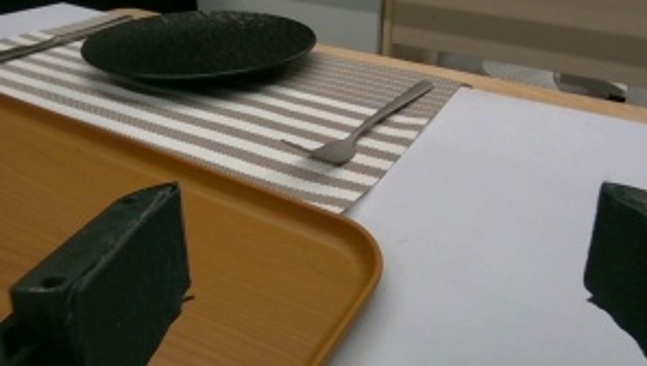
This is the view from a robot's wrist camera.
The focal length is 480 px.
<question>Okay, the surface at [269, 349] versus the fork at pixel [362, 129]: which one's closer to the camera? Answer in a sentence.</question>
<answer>It looks like the surface at [269, 349] is nearer.</answer>
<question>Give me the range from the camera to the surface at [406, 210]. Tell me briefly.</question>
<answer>Estimated at 25.5 centimetres.</answer>
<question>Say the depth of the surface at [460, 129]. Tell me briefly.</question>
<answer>Around 33.8 centimetres.</answer>
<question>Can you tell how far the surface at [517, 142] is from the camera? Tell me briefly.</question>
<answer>Depth: 32.1 centimetres.</answer>
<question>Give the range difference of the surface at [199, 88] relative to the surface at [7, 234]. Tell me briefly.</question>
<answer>16.5 centimetres.</answer>
